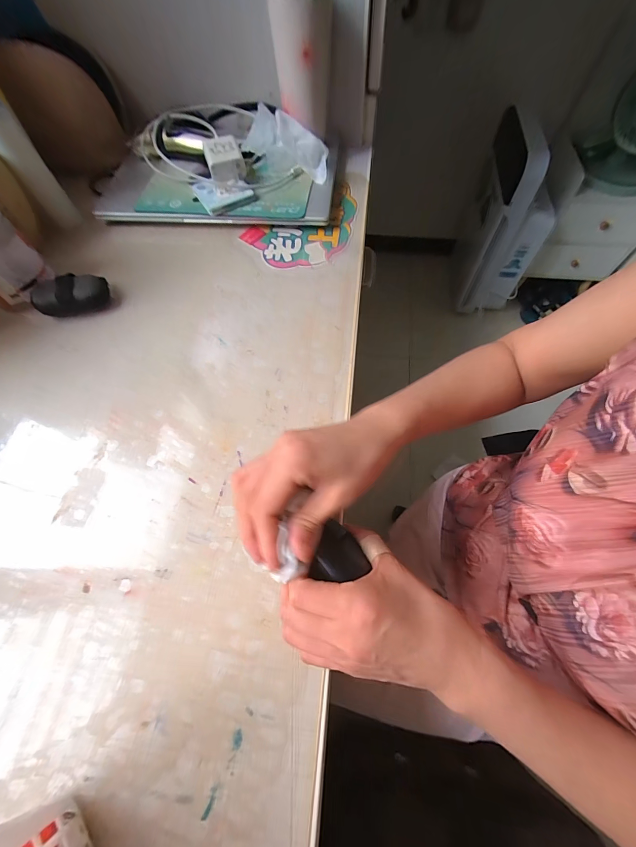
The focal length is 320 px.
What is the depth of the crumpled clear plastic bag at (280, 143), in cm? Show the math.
Edges: (251, 125), (327, 172)
Actual span ≈ 13.7 cm
Span in the image = √((327 − 251)² + (172 − 125)²) = 89 px
Depth = focal length × actual span ÷ span in the image = 320 × 13.7 ÷ 89 = 49.3 cm
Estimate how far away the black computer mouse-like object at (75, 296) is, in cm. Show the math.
Edges: (29, 301), (110, 289)
Actual span ≈ 10.3 cm
Span in the image = √((110 − 29)² + (301 − 289)²) = 82 px
Depth = focal length × actual span ÷ span in the image = 320 × 10.3 ÷ 82 = 40.2 cm
